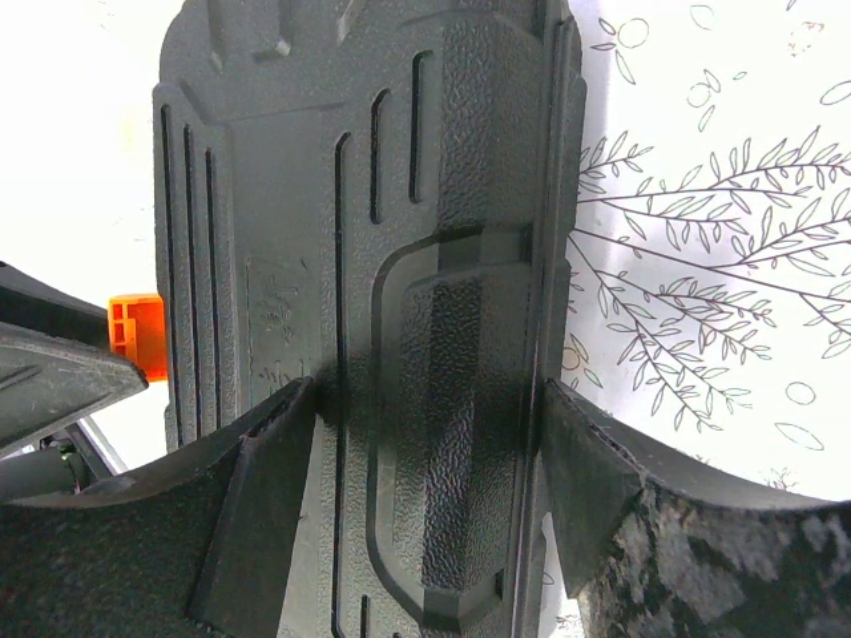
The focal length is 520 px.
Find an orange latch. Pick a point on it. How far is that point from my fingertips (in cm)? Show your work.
Where the fingertips would meet: pixel (427, 390), depth ≈ 14.9 cm
Orange latch: pixel (137, 315), depth ≈ 20.1 cm
Ahead = object depth - fingertip depth = 20.1 - 14.9 = 5.2 cm
Right of the fingertips ≈ -11.3 cm
Down from the fingertips ≈ -2.2 cm
Total distance = √(ahead² + right² + down²) = √(5.2² + (-11.3)² + (-2.2)²) = 12.6 cm
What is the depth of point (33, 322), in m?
0.207
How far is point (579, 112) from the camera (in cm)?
13.6
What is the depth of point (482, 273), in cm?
11.3
